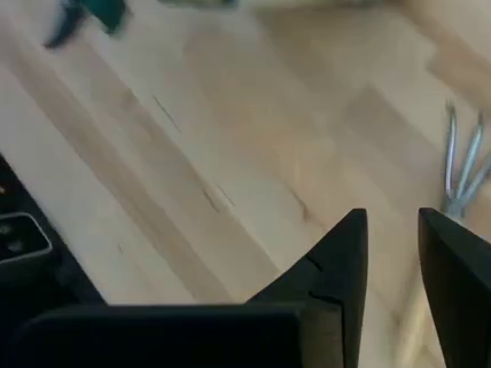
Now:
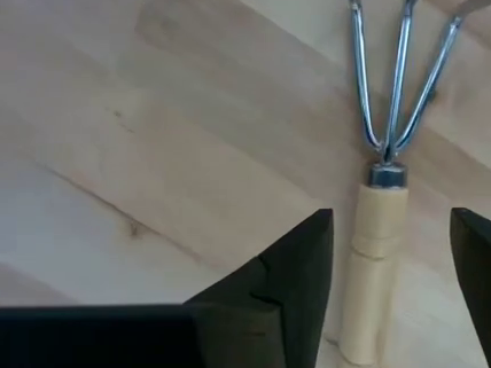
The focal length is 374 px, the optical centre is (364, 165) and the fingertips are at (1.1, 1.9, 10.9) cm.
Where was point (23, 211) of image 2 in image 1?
[258, 194]
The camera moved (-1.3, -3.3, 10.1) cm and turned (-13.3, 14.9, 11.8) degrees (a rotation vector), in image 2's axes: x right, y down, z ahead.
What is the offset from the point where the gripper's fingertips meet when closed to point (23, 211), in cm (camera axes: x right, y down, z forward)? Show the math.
In image 1: (258, 194)
Lens distortion: small
Corrected for the turn = (258, 194) rotated by (13.3, -14.9, -11.8) degrees = (142, 140)
Shift in x = 142 − 23 = 119 px
Pixels from centre = 142 − 364 = -222 px
Depth = (focal length × move right − pixels from centre × move ahead) / shift = (374 × (-1.3) − (-222) × 10.1) / 119 = (-486.2 − (-2242.2)) / 119 = 1756 / 119 = 14.8 cm
Right of the camera ≈ -13.7 cm
Down from the camera ≈ 1.9 cm
From the fingertips = (right, down, depth) − fingertips = (-13.7, 1.9, 14.8) − (1.1, 1.9, 10.9) = (-14.8, 0.0, 3.9) cm
Between the fingers? no
